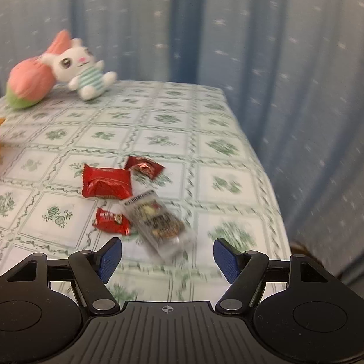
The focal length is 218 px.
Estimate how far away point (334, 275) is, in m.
0.869
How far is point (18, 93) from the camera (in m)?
0.386
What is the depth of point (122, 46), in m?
0.649
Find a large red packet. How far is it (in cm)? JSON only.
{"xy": [107, 182], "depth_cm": 24.2}
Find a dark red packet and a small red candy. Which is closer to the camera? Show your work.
Dark red packet: pixel (144, 166), depth ≈ 28.3 cm
Small red candy: pixel (111, 221), depth ≈ 21.5 cm
Compare the depths: 21.5 < 28.3
Answer: small red candy
